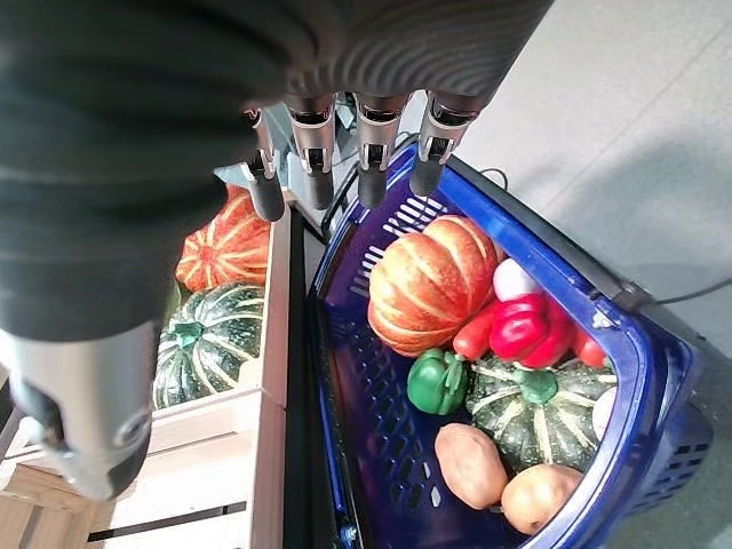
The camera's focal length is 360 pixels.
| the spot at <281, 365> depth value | 45.6 cm |
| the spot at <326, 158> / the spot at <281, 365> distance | 34.5 cm |
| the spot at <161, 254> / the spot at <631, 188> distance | 71.1 cm |
